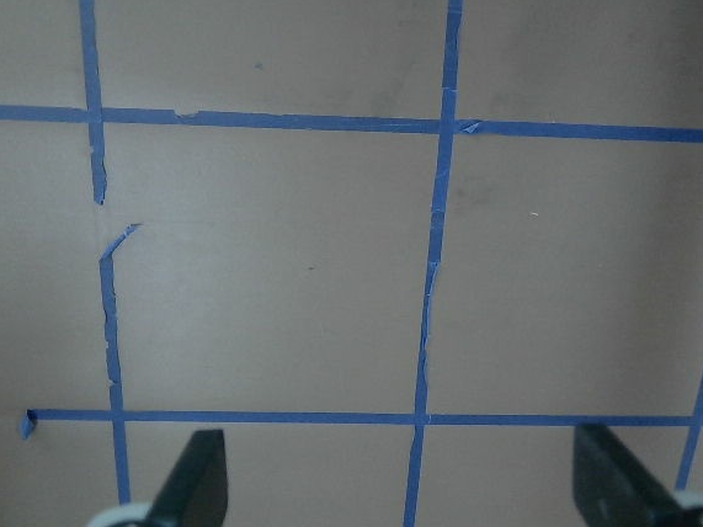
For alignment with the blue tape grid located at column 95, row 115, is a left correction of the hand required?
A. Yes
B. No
A. Yes
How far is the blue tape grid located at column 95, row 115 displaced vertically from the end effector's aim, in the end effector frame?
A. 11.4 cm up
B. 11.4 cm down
A. 11.4 cm up
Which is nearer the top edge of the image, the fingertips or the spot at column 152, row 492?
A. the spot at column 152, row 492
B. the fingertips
B. the fingertips
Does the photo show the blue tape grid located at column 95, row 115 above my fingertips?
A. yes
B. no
A. yes
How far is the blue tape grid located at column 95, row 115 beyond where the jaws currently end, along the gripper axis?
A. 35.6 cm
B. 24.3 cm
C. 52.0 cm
B. 24.3 cm
